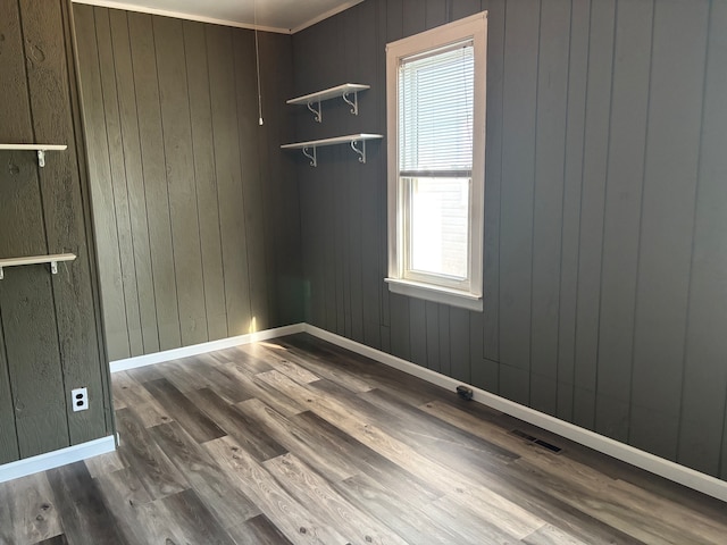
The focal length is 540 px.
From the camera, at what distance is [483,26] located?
2955 mm

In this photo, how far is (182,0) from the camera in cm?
372

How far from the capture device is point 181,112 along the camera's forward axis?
4109 mm

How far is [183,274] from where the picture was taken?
4.27m

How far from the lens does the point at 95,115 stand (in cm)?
379

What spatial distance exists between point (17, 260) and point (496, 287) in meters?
2.42

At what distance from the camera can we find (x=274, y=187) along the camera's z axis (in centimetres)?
463

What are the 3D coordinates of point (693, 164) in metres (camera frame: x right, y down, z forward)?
(1.35, -0.44, 2.21)

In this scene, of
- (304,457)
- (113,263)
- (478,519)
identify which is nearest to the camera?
(478,519)

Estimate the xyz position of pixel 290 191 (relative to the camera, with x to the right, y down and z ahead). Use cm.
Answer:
(-64, -71, 472)

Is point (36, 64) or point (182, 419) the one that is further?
point (182, 419)

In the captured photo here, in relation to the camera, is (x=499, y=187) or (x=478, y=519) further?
(x=499, y=187)

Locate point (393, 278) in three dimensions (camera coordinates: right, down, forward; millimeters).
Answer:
(214, 44, 3852)

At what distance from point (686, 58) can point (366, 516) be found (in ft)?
7.48

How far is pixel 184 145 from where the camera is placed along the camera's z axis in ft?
13.6

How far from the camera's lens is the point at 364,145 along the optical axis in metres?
3.91

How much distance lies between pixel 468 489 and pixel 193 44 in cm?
363

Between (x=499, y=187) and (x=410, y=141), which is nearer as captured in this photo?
(x=499, y=187)

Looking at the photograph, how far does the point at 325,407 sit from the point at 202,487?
1001 mm

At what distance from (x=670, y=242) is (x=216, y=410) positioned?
2616 millimetres

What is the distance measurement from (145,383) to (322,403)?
133 centimetres

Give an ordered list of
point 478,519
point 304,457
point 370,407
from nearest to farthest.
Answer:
point 478,519
point 304,457
point 370,407

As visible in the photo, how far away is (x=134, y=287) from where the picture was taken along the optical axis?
13.3 feet
